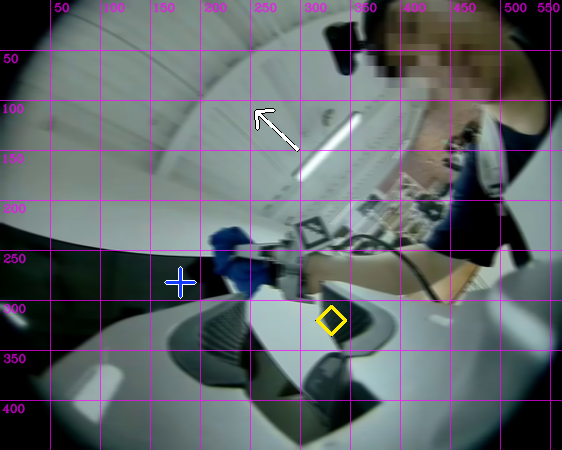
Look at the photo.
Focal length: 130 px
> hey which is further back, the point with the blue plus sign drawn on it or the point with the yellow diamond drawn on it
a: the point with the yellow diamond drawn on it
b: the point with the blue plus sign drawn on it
b
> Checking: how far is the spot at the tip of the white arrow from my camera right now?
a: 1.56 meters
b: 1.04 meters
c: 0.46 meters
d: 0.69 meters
b
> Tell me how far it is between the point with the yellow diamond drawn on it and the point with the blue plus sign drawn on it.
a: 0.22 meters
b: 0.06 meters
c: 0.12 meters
a
